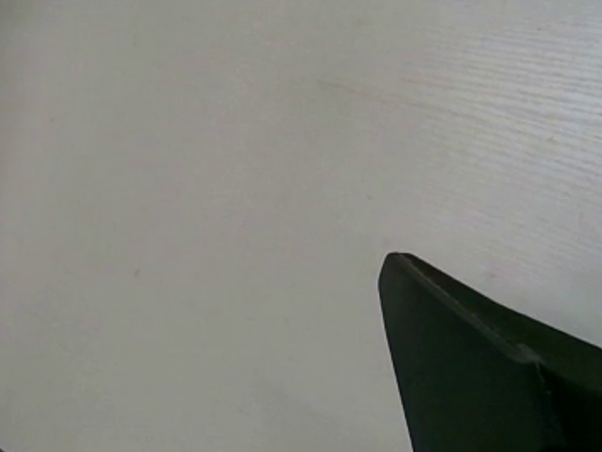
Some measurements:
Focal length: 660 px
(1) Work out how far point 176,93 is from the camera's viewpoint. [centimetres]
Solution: About 51.6 centimetres.
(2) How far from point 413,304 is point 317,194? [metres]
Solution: It comes to 0.325 metres.
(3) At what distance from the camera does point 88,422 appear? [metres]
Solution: It's 0.529 metres away.
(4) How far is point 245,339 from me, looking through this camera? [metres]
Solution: Close to 0.470 metres.
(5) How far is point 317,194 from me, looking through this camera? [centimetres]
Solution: That's 45.4 centimetres.
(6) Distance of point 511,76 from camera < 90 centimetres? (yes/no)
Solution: Yes
